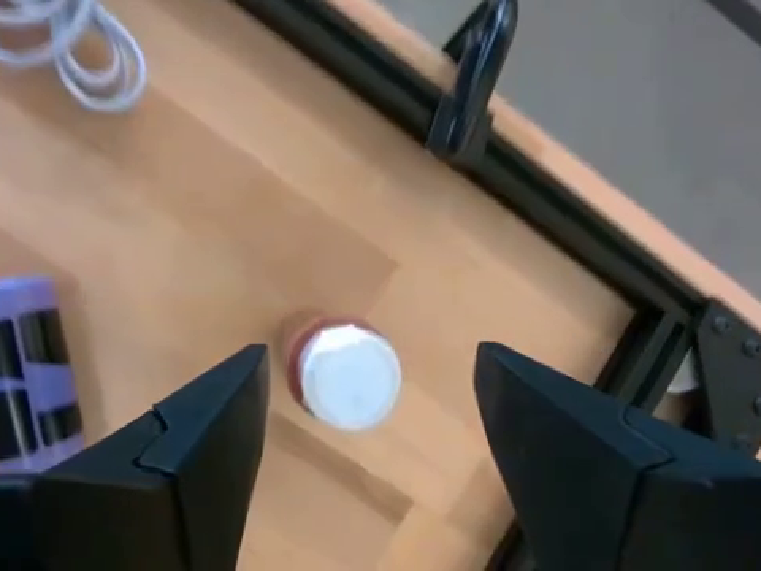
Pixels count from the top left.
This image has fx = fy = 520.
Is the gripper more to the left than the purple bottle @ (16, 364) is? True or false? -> False.
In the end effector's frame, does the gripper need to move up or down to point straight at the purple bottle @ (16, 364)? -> down
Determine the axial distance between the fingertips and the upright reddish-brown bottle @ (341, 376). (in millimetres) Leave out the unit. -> 24
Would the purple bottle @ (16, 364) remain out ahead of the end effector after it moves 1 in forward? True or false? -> True.
